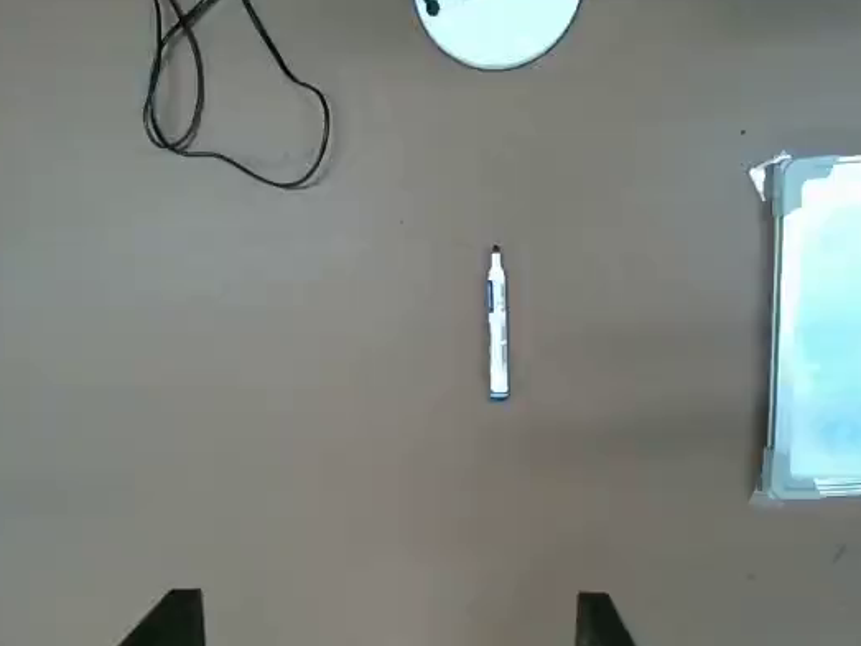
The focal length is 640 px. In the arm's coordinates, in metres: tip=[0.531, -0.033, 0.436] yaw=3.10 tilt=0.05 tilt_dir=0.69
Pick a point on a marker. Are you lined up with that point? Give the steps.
Marker: at (496, 277)
Going straight down, the gripper lands at: (444, 374)
Offset right in the image ≈ 0.046 m
Offset up in the image ≈ 0.086 m
Image right, in the arm's axes = (cos(yaw), sin(yaw)) = (cos(3.10), sin(3.10)) = (-0.999, 0.042)
Image up, in the arm's axes = (-sin(yaw), cos(yaw)) = (-0.042, -0.999)
Move = offset right × image right + offset up × image up = 0.046 × (-0.999, 0.042) + 0.086 × (-0.042, -0.999) = (-0.050, -0.084) m
Target = tip + move = (0.531, -0.033) + (-0.050, -0.084) = (0.481, -0.117) m
Distance to move = √((-0.050)² + (-0.084)²) = 0.098 m
Lined up (within 0.02 m)? 0.098 ≥ 0.02, so no
